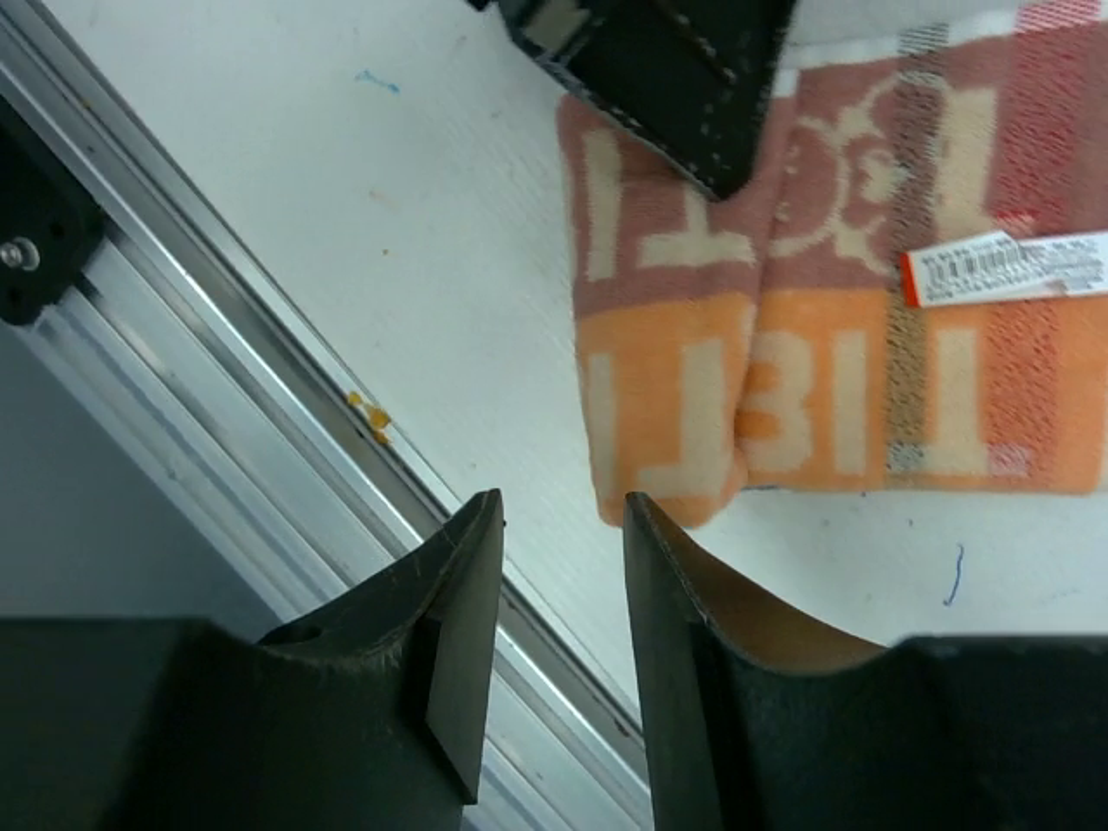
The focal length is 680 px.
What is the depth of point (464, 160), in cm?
22.9
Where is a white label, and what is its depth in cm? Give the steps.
Pixel: (994, 267)
Endpoints: (1003, 232), (1007, 301)
Span in pixels = sqrt((1007 - 1003)^2 + (301 - 232)^2) = 69 px
Physical span: about 1.8 cm
Distance = focal length * physical span / span in pixels = 680 * 1.8 / 69 = 17.7 cm
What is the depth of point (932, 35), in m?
0.177
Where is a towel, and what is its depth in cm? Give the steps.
Pixel: (755, 354)
Endpoints: (830, 46), (866, 488)
Span in pixels = sqrt((866 - 830)^2 + (488 - 46)^2) = 443 px
Physical span: about 12.6 cm
Distance = focal length * physical span / span in pixels = 680 * 12.6 / 443 = 19.3 cm
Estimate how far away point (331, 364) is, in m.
0.268
